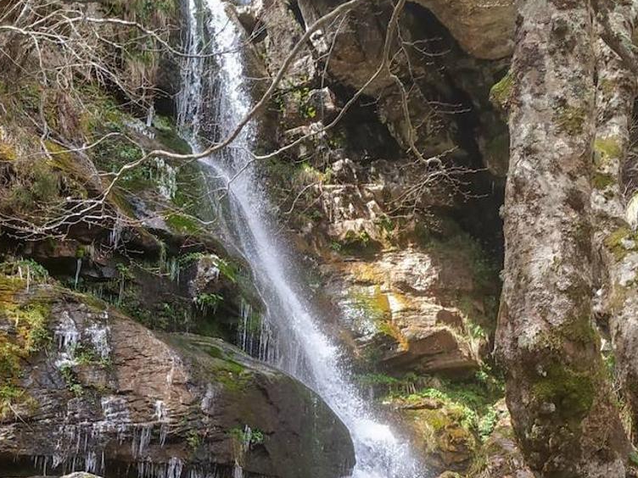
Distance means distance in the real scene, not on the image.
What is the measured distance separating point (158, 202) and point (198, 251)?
133cm

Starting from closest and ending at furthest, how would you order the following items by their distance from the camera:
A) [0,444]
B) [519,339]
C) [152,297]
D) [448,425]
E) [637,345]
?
[519,339]
[637,345]
[0,444]
[152,297]
[448,425]

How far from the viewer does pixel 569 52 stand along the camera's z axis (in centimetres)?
340

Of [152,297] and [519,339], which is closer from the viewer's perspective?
[519,339]

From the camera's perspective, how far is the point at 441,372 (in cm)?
1322

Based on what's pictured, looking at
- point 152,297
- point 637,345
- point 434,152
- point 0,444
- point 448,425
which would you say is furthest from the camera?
point 434,152

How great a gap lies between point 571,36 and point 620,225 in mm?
1503

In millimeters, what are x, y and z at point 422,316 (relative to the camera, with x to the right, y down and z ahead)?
(1924, 1450, 13369)

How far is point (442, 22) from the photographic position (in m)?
11.6

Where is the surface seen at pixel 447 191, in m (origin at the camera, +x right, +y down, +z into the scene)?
(2.64, -0.96, 14.74)

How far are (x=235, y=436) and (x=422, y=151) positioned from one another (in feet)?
26.1

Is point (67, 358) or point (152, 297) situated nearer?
point (67, 358)

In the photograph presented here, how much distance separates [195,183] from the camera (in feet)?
42.9

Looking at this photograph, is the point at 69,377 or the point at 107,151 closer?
the point at 69,377

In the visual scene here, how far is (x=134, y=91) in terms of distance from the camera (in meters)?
11.3

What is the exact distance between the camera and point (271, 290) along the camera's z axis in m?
12.8

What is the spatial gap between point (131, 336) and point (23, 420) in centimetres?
145

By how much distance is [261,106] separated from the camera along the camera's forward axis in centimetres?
473

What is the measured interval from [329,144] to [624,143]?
1079 cm

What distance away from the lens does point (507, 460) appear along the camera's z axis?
6298 millimetres

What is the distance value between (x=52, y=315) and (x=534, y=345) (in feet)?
19.5

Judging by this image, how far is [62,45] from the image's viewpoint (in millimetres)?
8887

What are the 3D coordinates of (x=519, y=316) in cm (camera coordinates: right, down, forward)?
(88, 34, 313)
